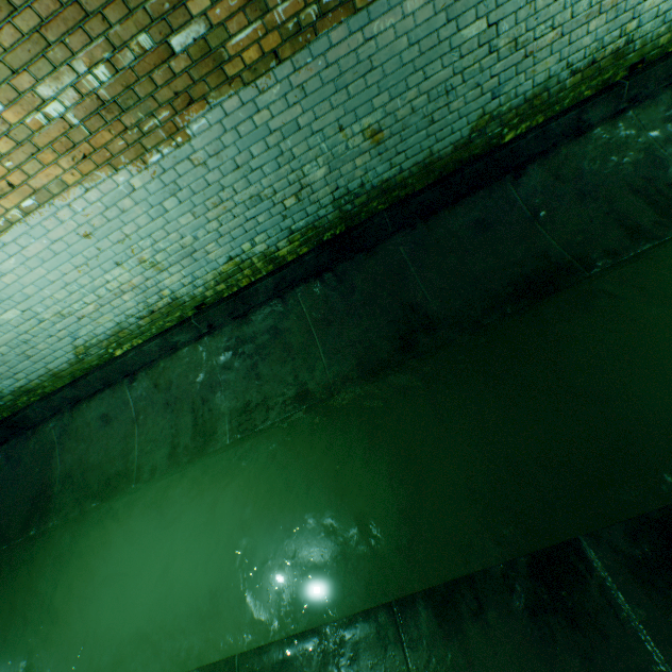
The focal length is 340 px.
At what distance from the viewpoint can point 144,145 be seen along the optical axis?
2695 mm

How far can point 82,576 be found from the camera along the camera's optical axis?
3552mm

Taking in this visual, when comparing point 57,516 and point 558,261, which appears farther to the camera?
point 57,516

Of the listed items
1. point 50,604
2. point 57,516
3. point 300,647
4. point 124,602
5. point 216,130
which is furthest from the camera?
point 57,516

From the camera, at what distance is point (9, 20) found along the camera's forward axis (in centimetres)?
200

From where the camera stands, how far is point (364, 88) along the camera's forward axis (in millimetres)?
2789

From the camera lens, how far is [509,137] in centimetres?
341

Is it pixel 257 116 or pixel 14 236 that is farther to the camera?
pixel 14 236

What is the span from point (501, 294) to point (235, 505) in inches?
127

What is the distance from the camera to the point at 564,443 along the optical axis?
8.10ft

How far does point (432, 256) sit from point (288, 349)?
185cm

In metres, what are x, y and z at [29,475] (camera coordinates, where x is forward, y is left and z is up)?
(4.47, 4.03, -1.84)

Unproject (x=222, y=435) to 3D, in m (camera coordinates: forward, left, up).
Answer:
(3.64, 1.21, -1.06)

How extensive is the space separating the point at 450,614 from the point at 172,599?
2423 mm

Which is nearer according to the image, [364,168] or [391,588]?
[391,588]

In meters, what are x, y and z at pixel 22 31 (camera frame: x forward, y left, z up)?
(2.06, 1.90, 1.84)

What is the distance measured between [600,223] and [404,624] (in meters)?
3.63

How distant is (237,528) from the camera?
3138 mm

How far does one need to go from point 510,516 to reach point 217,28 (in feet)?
12.8

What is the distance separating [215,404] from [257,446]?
748 millimetres

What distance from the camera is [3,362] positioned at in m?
3.90

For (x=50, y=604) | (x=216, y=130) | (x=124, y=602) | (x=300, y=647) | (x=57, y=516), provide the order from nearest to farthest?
(x=300, y=647), (x=216, y=130), (x=124, y=602), (x=50, y=604), (x=57, y=516)

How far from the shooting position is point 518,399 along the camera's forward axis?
9.05 ft
